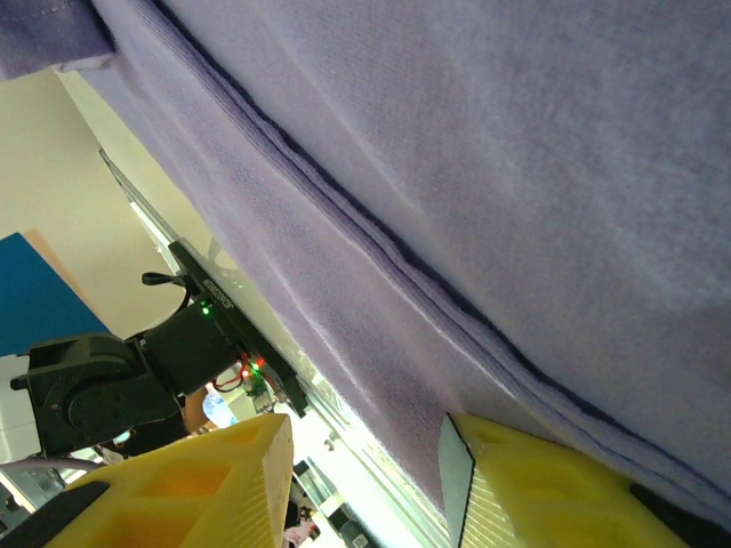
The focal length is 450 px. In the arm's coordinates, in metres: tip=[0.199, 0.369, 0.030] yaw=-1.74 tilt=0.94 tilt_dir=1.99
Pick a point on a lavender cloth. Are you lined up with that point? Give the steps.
Lavender cloth: at (527, 154)
Where the gripper would land if lowered vertically: (424, 386)
Error right in the image ≈ 0.003 m
Error up in the image ≈ 0.064 m
Image right, in the arm's axes = (cos(yaw), sin(yaw)) = (cos(-1.74), sin(-1.74)) = (-0.168, -0.986)
Image up, in the arm's axes = (-sin(yaw), cos(yaw)) = (0.986, -0.168)
Move = error right × image right + error up × image up = 0.003 × (-0.168, -0.986) + 0.064 × (0.986, -0.168) = (0.063, -0.014) m
Goal = tip + move = (0.199, 0.369) + (0.063, -0.014) = (0.262, 0.355) m
Length of the move = √(0.063² + (-0.014)²) = 0.065 m
Lined up (within 0.02 m)? 0.065 ≥ 0.02, so no
